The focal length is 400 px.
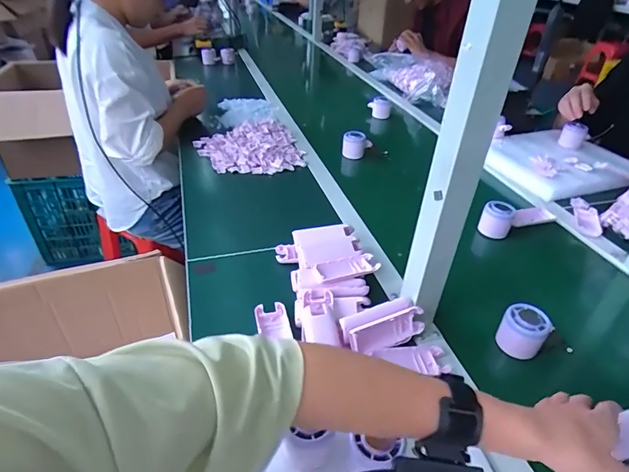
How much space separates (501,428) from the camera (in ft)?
1.071

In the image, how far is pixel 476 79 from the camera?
15.20 inches

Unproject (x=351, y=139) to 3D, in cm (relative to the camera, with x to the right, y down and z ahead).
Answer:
(9.6, -25.3, 105.7)

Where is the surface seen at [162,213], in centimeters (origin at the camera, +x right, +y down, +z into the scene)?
(-43.8, -6.6, 116.0)

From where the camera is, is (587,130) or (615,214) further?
(587,130)

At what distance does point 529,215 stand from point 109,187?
1090 mm

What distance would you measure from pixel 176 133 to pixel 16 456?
1175 millimetres

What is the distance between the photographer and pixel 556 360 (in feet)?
2.758

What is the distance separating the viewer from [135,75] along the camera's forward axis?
1032mm

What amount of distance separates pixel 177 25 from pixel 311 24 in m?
0.802

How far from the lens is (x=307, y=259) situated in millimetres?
693

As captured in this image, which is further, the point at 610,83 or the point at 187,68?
the point at 187,68

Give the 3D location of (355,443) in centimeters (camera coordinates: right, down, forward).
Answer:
(4.0, 20.1, 39.1)

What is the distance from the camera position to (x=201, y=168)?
1.118 meters

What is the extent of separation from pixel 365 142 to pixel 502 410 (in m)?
0.829

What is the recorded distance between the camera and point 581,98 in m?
1.002

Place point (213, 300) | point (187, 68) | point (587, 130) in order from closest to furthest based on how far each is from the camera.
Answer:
1. point (213, 300)
2. point (587, 130)
3. point (187, 68)

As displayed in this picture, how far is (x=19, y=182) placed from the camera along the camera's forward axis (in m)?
1.697

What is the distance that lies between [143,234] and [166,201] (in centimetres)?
14.0

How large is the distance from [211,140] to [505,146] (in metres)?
0.764

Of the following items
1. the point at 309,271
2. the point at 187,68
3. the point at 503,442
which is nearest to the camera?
the point at 503,442

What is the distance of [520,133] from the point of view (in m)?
1.128
